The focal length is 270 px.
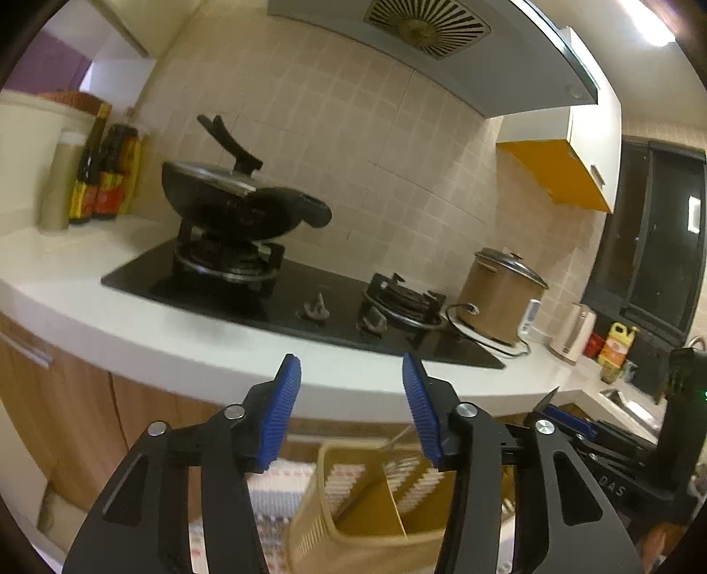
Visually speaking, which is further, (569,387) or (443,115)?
(443,115)

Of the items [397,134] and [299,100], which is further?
[397,134]

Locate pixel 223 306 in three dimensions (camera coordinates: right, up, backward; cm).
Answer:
(-16.8, -1.8, -32.6)

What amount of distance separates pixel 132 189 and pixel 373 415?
2.728 feet

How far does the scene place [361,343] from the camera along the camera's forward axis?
37.1 centimetres

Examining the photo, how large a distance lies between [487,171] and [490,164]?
0.040 metres

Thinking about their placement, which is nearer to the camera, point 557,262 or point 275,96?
point 275,96

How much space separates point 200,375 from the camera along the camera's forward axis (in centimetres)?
21.9

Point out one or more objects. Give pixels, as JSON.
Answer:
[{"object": "yellow utensil basket", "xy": [353, 507]}, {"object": "sauce bottles", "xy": [105, 176]}, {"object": "ceiling light", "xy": [650, 22]}]

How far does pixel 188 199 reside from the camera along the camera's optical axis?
1.152 ft

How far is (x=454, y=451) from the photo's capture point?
61 millimetres

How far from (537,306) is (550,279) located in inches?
21.62

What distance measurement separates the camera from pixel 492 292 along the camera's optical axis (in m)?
0.704

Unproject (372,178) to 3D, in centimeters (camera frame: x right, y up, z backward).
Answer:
(5.9, 35.1, -78.4)

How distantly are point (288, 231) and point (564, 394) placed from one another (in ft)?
2.498

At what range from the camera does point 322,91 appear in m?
0.644

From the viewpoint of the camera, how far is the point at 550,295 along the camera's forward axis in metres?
1.032

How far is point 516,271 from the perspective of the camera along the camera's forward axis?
659mm
